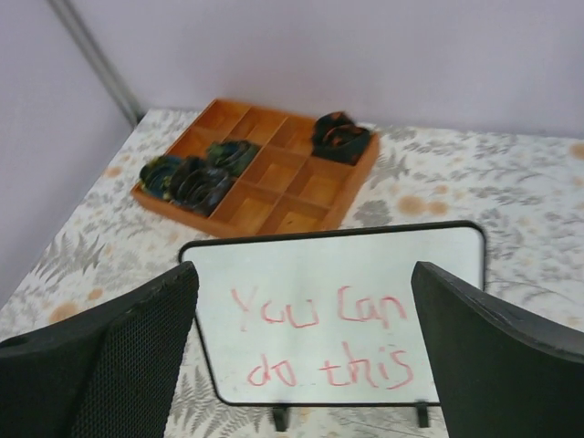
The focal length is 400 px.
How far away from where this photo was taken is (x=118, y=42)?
2.514ft

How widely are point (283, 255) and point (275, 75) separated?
0.444 metres

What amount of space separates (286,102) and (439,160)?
307 millimetres

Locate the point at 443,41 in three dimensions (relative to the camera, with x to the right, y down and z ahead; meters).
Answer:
(0.222, -0.261, 0.570)

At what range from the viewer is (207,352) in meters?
0.443

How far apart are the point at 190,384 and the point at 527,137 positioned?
2.117ft

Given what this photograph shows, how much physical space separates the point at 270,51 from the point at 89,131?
41.5cm

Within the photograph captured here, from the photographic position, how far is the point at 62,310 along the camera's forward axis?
0.619 metres

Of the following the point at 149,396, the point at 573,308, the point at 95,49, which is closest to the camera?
the point at 149,396

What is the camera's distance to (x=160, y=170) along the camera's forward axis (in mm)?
679

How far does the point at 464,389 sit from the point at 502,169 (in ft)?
1.970

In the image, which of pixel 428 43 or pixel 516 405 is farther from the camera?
pixel 428 43

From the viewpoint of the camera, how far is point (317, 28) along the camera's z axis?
618 mm

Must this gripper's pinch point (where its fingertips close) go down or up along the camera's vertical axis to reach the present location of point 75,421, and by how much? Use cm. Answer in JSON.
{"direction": "down", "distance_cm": 1.8}

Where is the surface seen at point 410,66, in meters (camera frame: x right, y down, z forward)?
(0.188, -0.242, 0.618)

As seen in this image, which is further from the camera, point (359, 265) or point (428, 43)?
point (428, 43)

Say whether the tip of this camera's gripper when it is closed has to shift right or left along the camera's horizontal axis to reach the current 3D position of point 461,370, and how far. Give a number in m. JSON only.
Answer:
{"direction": "right", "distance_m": 0.040}

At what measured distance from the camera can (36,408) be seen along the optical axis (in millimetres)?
64

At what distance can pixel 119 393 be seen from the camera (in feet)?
0.295

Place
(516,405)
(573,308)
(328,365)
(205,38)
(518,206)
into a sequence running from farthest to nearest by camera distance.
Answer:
(205,38) → (518,206) → (573,308) → (328,365) → (516,405)

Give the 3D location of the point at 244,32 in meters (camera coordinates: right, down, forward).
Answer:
(-0.079, -0.312, 0.664)

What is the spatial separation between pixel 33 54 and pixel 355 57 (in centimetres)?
54.9

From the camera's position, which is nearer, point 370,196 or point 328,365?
point 328,365

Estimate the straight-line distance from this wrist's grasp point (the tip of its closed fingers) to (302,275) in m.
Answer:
0.241

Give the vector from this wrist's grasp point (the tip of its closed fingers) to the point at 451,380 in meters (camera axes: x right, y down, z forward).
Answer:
(0.041, 0.027, -0.037)

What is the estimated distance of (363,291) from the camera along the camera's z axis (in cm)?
38.2

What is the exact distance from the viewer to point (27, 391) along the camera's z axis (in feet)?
0.203
